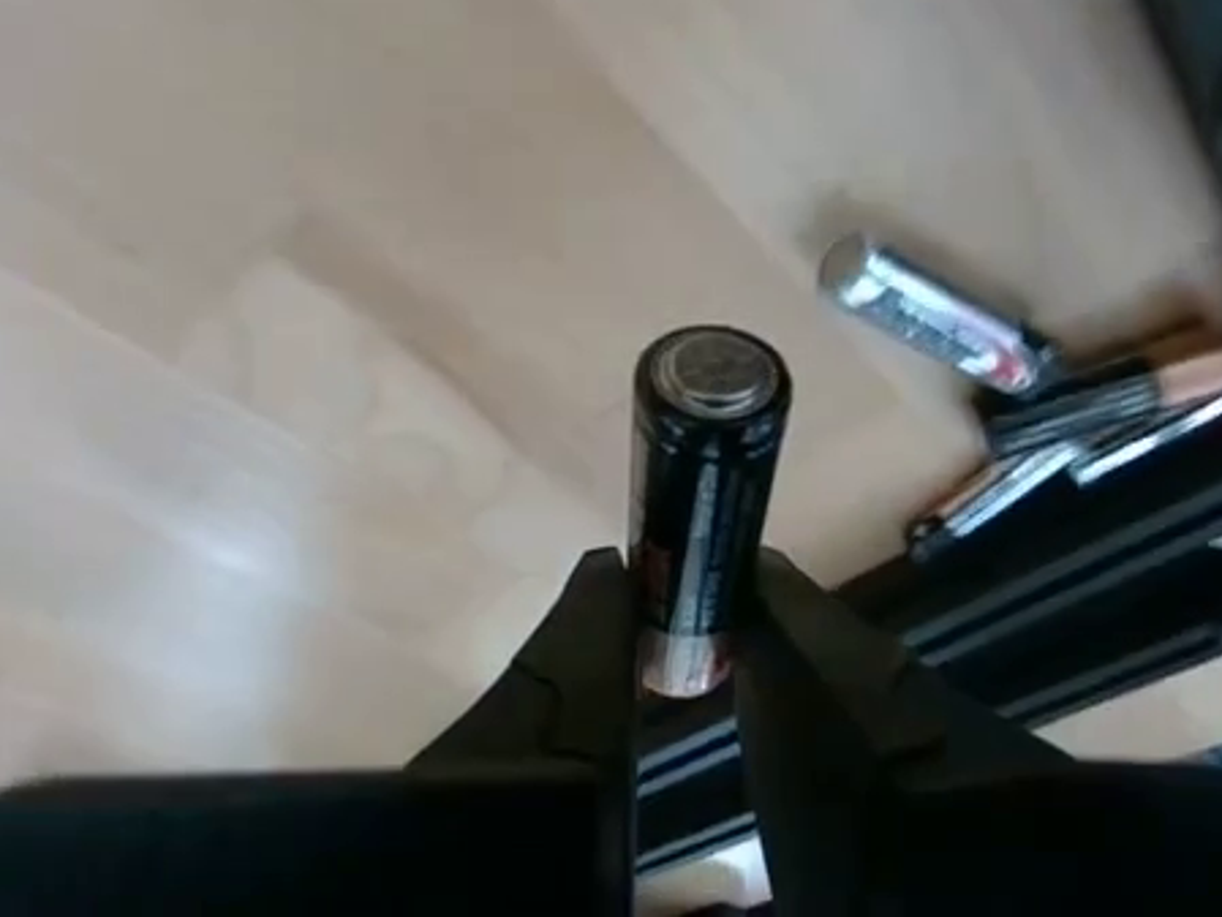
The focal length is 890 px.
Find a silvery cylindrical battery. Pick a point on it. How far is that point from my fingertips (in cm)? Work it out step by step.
Where the fingertips would meet: at (691, 581), depth ≈ 10.9 cm
Silvery cylindrical battery: at (880, 287), depth ≈ 14.5 cm
Forward = object depth - fingertip depth = 14.5 - 10.9 = 3.6 cm
Right of the fingertips ≈ 3.5 cm
Down from the fingertips ≈ -4.2 cm
Straight-line distance = √(forward² + right² + down²) = √(3.6² + 3.5² + (-4.2)²) = 6.5 cm
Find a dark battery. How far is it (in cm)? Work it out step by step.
Position in the image: (711, 374)
Edge pixels: (633, 510), (766, 515)
Size in pixels = √((766 - 633)² + (515 - 510)²) = 133 px
True size ≈ 1.3 cm
Depth = focal length · true size / size in pixels = 890 · 1.3 / 133 = 8.7 cm
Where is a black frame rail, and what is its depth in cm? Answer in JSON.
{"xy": [1068, 613], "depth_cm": 21.1}
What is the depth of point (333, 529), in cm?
19.6
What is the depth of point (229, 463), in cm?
18.1
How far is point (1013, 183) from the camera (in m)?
0.143
